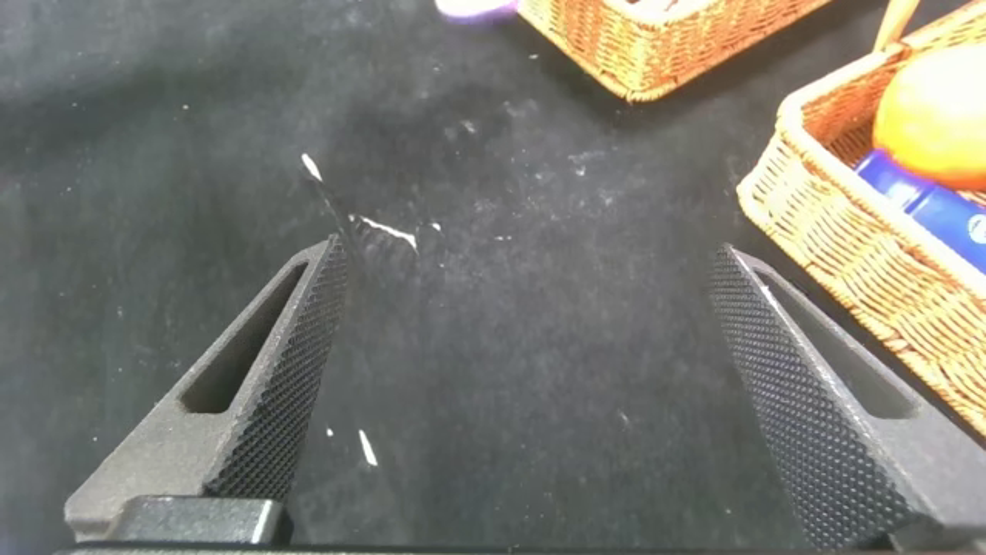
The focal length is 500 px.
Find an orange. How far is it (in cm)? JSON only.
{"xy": [929, 128], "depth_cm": 25.4}
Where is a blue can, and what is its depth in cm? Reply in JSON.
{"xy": [949, 215], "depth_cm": 24.1}
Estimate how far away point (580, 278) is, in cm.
30.3
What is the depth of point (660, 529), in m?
0.234
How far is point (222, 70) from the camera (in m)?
0.427
